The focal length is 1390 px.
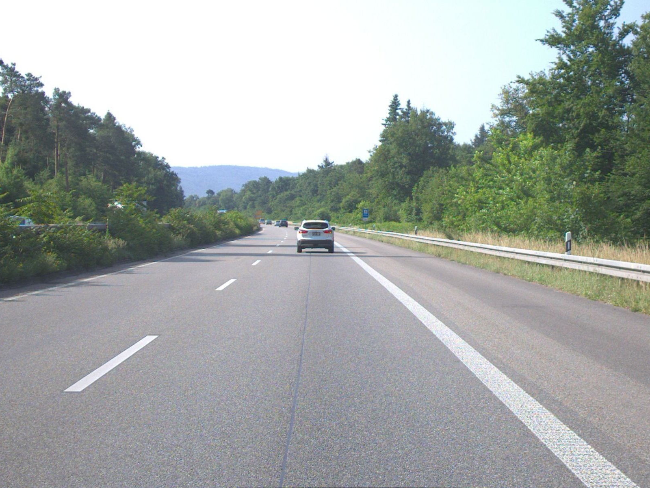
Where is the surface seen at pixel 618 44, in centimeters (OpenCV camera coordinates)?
(1635, -1100, 7720)

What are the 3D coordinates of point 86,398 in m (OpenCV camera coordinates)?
(-2.06, 1.32, 12.07)

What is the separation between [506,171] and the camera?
73287mm

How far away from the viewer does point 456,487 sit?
26.9 feet

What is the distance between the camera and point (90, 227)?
137 ft

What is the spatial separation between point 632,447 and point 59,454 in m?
3.92

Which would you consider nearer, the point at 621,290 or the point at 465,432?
the point at 465,432

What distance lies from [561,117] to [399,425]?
227 feet

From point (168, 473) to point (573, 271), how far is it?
2508cm

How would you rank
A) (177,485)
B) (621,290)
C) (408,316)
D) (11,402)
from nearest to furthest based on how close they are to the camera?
(177,485) < (11,402) < (408,316) < (621,290)

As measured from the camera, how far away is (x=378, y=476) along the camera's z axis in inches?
336

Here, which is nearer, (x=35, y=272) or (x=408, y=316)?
(x=408, y=316)

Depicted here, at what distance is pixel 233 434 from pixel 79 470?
1669mm

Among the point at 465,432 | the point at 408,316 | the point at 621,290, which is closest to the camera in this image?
the point at 465,432

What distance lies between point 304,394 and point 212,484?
4.31 m

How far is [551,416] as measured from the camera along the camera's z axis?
1117cm

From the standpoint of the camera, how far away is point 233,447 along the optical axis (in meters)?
9.43

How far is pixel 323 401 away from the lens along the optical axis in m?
11.9

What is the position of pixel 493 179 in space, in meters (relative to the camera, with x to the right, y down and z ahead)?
(8.94, -3.36, 73.61)

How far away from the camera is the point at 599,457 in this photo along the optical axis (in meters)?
9.25

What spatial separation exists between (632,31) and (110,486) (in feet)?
244

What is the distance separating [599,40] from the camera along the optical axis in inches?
3079

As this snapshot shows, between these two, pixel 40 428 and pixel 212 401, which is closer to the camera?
pixel 40 428
